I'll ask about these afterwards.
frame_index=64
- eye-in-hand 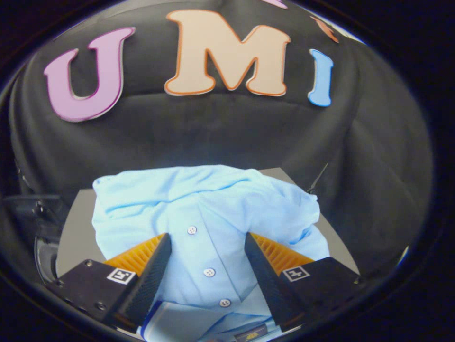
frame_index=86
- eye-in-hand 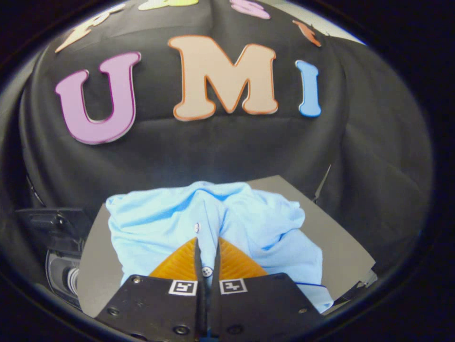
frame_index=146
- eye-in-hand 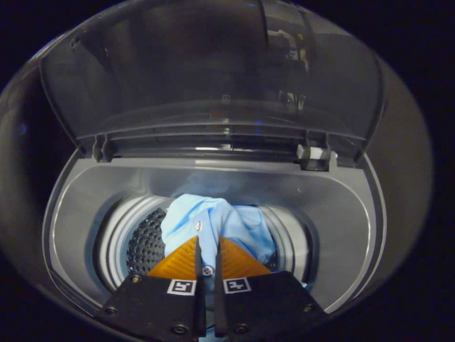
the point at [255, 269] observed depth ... 3.3 in
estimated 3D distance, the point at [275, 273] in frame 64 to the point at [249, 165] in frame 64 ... 20.0 in
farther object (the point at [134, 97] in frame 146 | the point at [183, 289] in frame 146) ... the point at [134, 97] in frame 146
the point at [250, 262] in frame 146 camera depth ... 3.7 in
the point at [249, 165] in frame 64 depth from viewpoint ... 22.5 in
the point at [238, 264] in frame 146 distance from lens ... 3.6 in
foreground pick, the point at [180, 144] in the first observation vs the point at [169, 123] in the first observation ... the point at [169, 123] in the first observation
